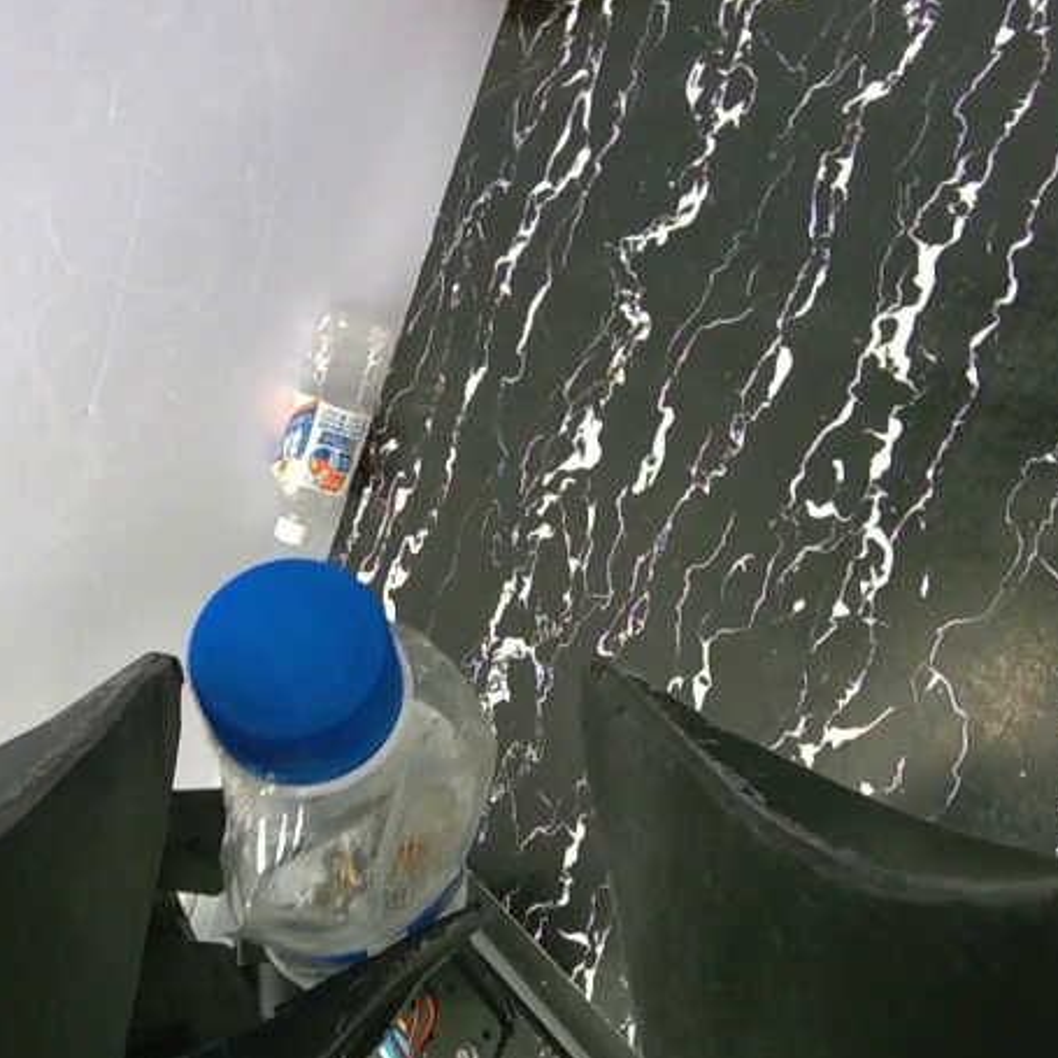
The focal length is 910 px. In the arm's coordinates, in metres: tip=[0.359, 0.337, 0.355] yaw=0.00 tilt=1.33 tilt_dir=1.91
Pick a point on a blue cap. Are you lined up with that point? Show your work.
Blue cap: pixel (296, 663)
Going straight down, the gripper lands at: (384, 681)
Offset right in the picture ≈ 0.012 m, after correcting for the viewing angle (in raw pixels, the point is left of the landing spot)
Offset up in the picture ≈ -0.001 m
Picture right, in the arm's axes = (cos(yaw), sin(yaw)) = (cos(0.00), sin(0.00)) = (1.000, 0.000)
Picture up, in the arm's axes = (-sin(yaw), cos(yaw)) = (0.000, 1.000)
Move = offset right × picture right + offset up × picture up = 0.012 × (1.000, 0.000) + (-0.001) × (0.000, 1.000) = (0.012, -0.001) m
New position = tip + move = (0.359, 0.337) + (0.012, -0.001) = (0.371, 0.336) m
Distance to move = √(0.012² + (-0.001)²) = 0.012 m
Lined up (within 0.02 m)? 0.012 < 0.02, so yes
